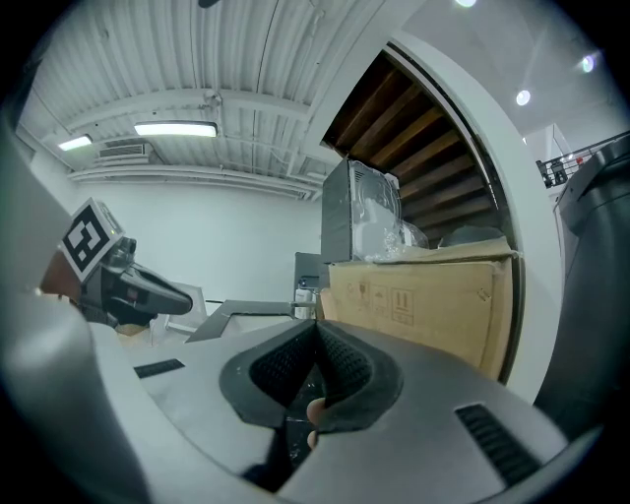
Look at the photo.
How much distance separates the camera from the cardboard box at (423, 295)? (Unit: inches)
I'd say 8.4 inches.
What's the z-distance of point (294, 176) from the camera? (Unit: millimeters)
Roughly 2224 millimeters.
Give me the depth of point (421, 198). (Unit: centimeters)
Roughly 158.3 centimeters from the viewpoint.
